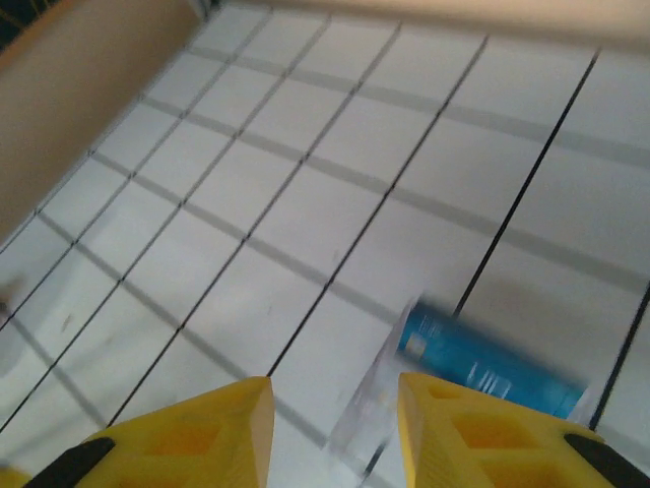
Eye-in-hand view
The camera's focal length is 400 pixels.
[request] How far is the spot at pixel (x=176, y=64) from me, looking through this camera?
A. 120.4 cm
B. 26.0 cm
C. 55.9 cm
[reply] C
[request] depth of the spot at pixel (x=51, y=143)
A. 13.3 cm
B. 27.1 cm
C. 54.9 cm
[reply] C
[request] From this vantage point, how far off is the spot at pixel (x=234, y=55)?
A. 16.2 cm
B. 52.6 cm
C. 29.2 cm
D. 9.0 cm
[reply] B
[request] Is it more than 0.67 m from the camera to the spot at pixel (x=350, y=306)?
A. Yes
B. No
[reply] B
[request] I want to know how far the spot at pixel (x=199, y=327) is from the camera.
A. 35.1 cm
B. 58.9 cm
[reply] A
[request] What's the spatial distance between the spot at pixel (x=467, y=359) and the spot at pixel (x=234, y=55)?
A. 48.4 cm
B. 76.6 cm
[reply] A
